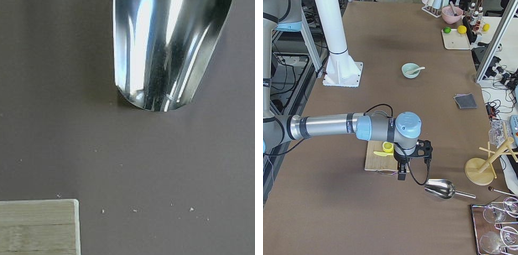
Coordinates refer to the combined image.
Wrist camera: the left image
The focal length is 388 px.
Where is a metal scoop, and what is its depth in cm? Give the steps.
Location: (170, 33)
Edges: (113, 41), (217, 41)
Span in pixels = 217 - 113 = 104 px
Real span ≈ 8.8 cm
Depth = focal length * real span / span in pixels = 388 * 8.8 / 104 = 32.8 cm
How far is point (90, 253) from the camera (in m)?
0.36
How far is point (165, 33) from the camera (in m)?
0.33
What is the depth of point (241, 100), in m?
0.36
